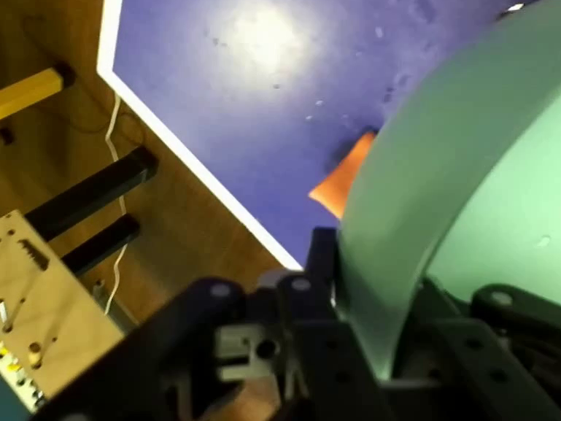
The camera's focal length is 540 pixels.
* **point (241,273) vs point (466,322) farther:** point (241,273)
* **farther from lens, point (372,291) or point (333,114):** point (333,114)
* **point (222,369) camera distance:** 12.3 centimetres
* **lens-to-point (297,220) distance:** 49.2 centimetres
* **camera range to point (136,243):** 298.3 centimetres
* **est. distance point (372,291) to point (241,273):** 227.5 centimetres
